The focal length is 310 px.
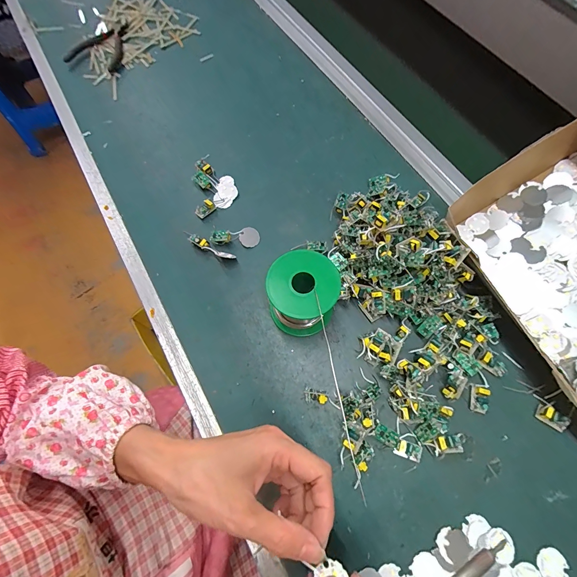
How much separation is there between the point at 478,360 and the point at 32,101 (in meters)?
1.78

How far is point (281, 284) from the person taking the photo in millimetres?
292

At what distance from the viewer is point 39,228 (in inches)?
49.68

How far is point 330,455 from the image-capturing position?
0.30m

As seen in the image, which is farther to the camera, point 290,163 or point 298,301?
point 290,163

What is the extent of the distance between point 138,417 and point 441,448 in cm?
26.9

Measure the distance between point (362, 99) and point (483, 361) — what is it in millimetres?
423

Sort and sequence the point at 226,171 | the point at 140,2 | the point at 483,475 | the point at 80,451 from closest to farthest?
the point at 80,451
the point at 483,475
the point at 226,171
the point at 140,2

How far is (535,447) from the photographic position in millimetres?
297

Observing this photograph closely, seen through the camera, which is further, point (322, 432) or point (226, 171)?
point (226, 171)

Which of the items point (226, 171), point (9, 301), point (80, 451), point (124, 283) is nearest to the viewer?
point (80, 451)

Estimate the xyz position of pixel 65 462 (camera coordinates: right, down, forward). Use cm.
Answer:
(-17.4, 13.6, 24.4)

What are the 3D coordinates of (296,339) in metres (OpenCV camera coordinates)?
(0.009, 0.056, 0.343)

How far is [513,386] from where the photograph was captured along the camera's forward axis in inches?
12.45

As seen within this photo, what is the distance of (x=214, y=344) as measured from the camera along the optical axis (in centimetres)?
34.5

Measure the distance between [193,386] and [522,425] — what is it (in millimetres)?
329

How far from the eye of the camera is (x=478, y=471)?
0.29 m

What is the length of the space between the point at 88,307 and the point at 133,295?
19.6cm

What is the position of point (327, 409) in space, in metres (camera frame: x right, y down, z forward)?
(0.040, 0.123, 0.317)

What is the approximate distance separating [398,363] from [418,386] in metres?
0.03

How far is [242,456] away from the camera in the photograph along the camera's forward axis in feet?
0.70

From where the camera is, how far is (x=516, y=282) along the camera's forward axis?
13.44 inches
